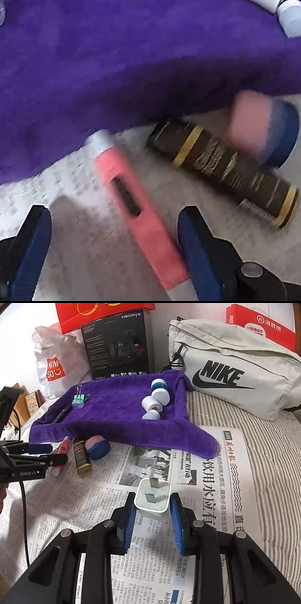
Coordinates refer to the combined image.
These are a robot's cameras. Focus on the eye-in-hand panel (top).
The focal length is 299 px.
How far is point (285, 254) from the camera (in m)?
0.116
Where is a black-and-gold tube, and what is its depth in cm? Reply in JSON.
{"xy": [225, 172], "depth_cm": 12.7}
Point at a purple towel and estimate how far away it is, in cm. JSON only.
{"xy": [98, 32], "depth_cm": 17.8}
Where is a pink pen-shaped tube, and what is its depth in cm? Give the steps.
Pixel: (142, 216)
Edge pixels: (129, 231), (158, 215)
Size in pixels = sqrt((158 - 129)**2 + (231 - 215)**2) = 33 px
Physical size ~ 1.3 cm
Distance = focal length * physical size / size in pixels = 299 * 1.3 / 33 = 11.8 cm
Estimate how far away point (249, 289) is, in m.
0.067
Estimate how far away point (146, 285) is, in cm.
11.4
